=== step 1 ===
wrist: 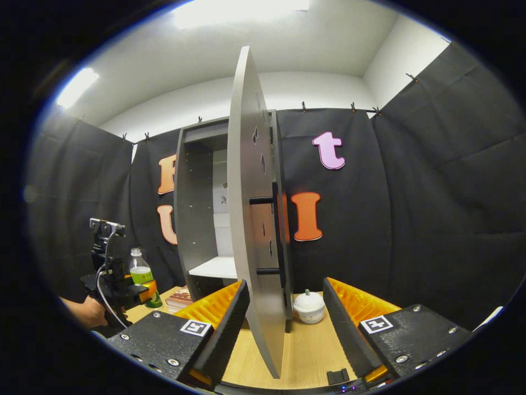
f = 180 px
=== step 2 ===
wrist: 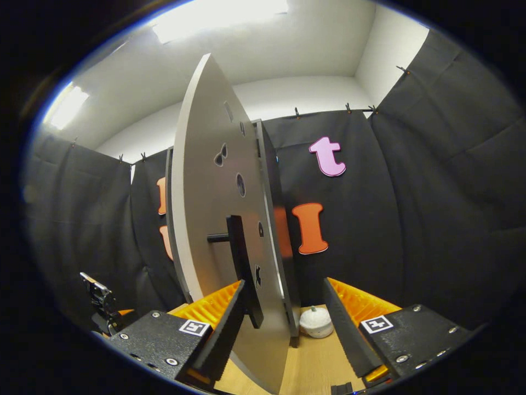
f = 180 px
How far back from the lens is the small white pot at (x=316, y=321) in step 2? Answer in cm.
50.1 cm, roughly.

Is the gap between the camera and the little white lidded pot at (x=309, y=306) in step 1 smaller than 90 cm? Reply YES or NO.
YES

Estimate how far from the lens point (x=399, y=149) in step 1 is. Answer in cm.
Its depth is about 83.0 cm.

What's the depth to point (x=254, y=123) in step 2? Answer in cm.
59.0 cm from the camera.

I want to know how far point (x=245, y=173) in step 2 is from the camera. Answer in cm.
Roughly 38.8 cm from the viewpoint.

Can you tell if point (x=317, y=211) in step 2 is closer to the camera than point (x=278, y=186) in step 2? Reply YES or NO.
NO

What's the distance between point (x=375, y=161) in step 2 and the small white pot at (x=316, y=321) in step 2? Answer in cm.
Best guess: 106.5 cm.

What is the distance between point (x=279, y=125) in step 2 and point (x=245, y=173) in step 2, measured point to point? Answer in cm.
About 90.9 cm apart.

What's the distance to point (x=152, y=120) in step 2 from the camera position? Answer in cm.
It's about 172.3 cm away.

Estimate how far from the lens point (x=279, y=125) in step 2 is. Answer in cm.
I'd say 112.8 cm.

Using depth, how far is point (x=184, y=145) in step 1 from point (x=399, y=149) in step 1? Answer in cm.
It's about 122.4 cm.

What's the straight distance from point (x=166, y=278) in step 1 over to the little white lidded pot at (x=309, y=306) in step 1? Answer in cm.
Looks like 122.1 cm.

